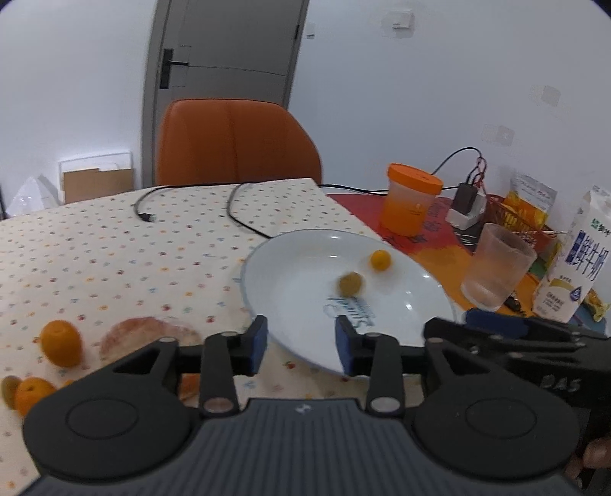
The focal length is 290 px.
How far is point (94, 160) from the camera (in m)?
1.215
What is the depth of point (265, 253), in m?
0.285
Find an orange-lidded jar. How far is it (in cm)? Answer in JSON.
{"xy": [411, 202], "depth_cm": 44.3}
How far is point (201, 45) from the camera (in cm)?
116.7
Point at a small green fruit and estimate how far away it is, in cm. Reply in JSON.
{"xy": [349, 284], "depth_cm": 28.8}
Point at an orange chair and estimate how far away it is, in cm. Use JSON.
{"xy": [237, 145], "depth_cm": 66.3}
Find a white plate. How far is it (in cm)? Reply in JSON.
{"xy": [298, 275], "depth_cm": 30.4}
